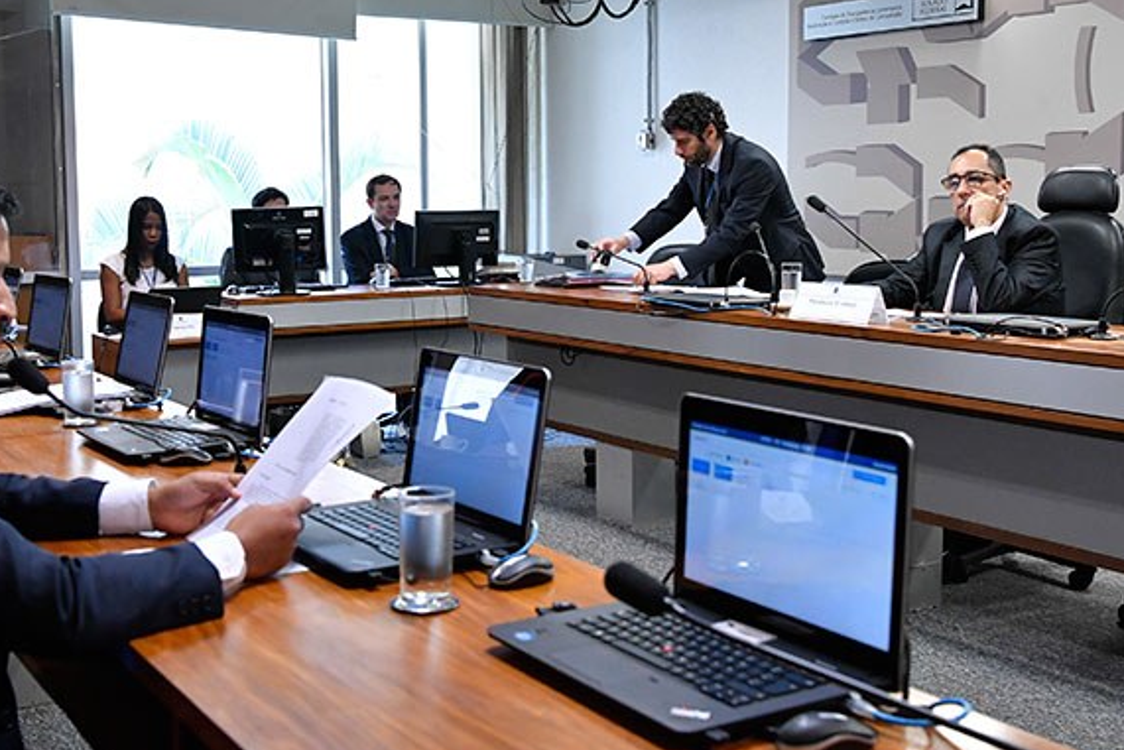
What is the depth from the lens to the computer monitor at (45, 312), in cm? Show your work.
Opposite edges: (48, 272), (46, 361)
True size parallel to the image plane ≈ 31.7 cm
Apparent size = √((48 − 46)² + (361 − 272)²) = 89 px
Focal length ≈ 1280 px
Distance from the camera = focal length × true size ÷ apparent size = 1280 × 31.7 ÷ 89 = 455.9 cm
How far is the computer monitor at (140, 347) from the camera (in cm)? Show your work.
Opposite edges: (153, 291), (136, 402)
True size parallel to the image plane ≈ 31.3 cm
Apparent size = √((153 − 136)² + (402 − 291)²) = 112 px
Distance from the camera = focal length × true size ÷ apparent size = 1280 × 31.3 ÷ 112 = 357.7 cm
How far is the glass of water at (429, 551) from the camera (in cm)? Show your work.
Opposite edges: (423, 486), (422, 617)
True size parallel to the image plane ≈ 17.5 cm
Apparent size = √((423 − 422)² + (617 − 486)²) = 131 px
Distance from the camera = focal length × true size ÷ apparent size = 1280 × 17.5 ÷ 131 = 171.0 cm
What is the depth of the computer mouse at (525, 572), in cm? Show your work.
Opposite edges: (487, 577), (554, 566)
True size parallel to the image plane ≈ 9.4 cm
Apparent size = √((554 − 487)² + (577 − 566)²) = 68 px
Distance from the camera = focal length × true size ÷ apparent size = 1280 × 9.4 ÷ 68 = 176.9 cm
